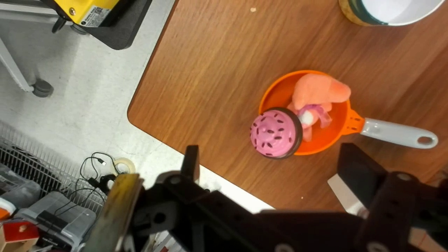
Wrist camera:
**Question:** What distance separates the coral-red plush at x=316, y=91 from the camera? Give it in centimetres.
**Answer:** 23.1 cm

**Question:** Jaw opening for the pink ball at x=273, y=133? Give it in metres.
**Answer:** 0.047 m

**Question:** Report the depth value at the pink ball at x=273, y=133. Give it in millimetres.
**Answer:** 222 mm

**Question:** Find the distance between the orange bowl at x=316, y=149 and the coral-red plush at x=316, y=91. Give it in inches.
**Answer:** 2.7 in

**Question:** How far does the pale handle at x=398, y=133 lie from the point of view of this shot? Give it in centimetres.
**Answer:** 23.9 cm

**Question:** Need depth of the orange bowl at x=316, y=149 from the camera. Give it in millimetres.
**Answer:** 269 mm

